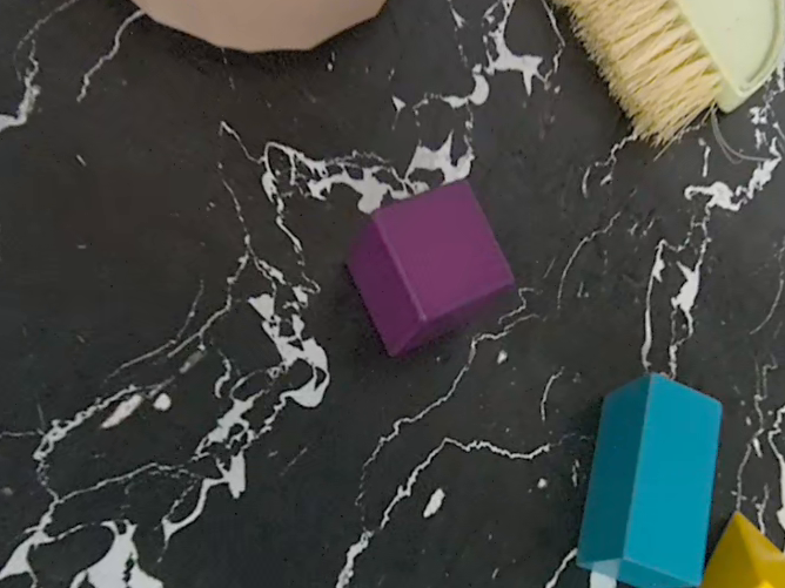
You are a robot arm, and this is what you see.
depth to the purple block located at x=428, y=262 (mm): 196
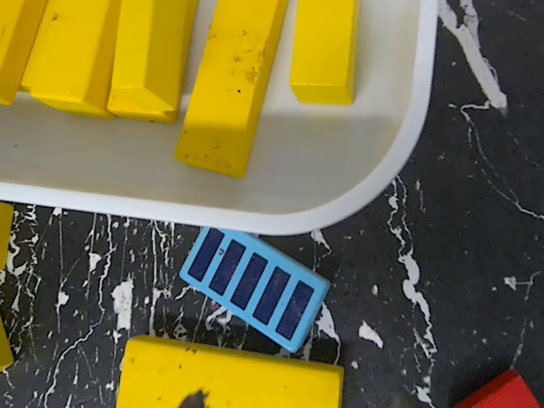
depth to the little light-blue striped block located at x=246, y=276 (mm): 206
